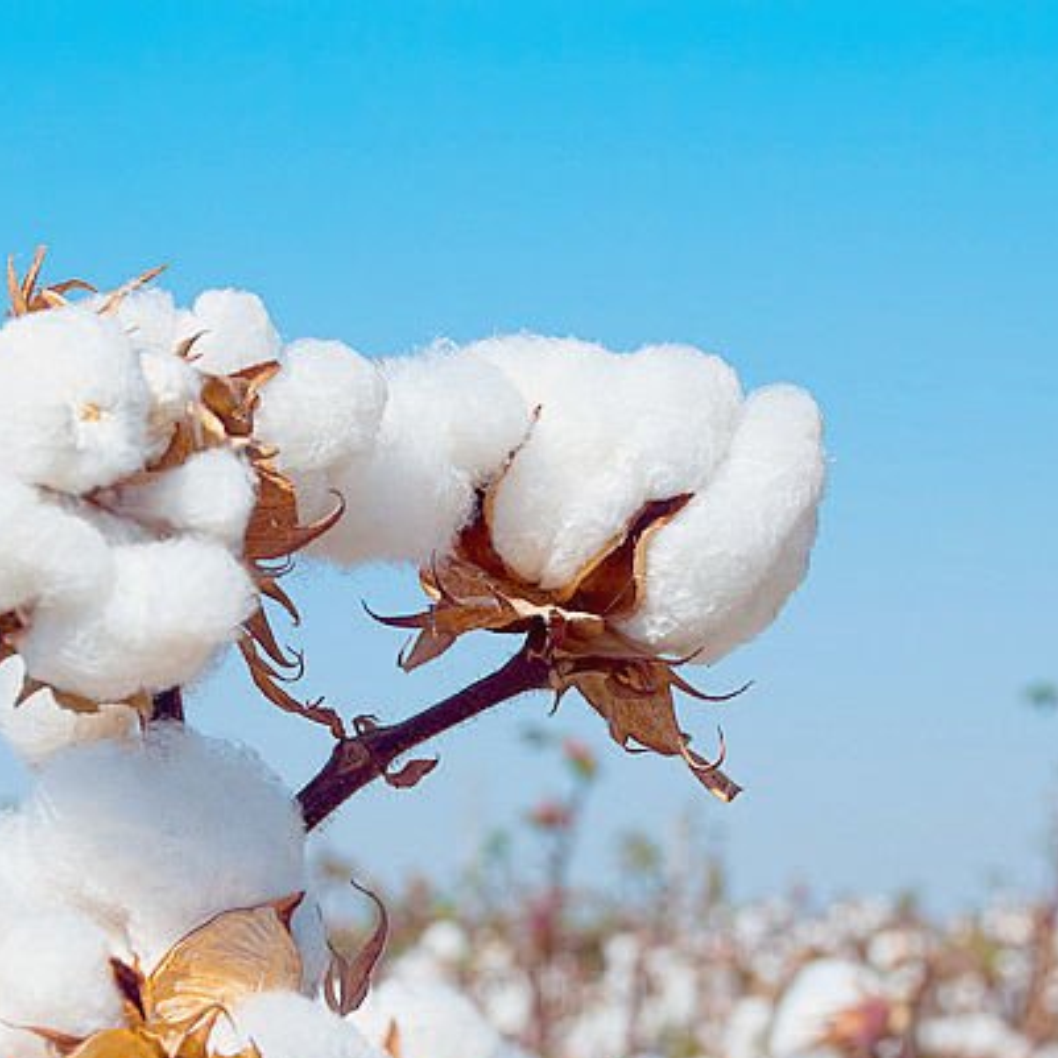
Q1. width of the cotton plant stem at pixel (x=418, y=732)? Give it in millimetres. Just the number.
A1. 4

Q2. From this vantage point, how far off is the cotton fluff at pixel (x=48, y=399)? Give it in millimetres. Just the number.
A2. 435

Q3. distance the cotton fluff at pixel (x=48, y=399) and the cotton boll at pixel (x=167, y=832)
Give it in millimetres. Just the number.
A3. 63

